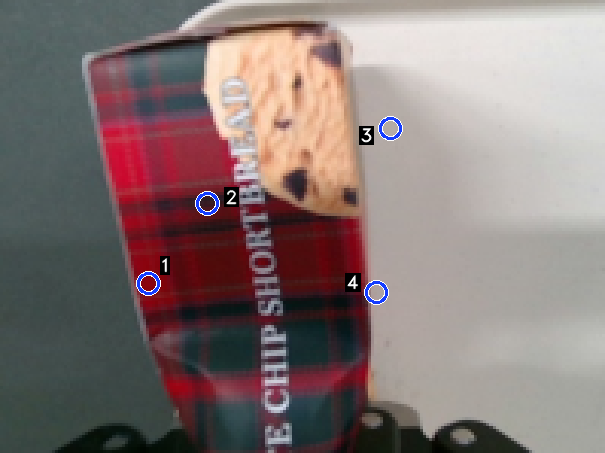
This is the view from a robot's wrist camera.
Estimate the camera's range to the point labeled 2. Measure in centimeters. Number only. 9.9
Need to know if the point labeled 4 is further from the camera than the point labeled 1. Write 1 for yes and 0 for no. 1
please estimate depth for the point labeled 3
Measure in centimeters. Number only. 18.4
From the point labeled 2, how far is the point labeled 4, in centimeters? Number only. 10.9
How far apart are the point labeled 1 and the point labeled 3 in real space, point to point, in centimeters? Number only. 10.9
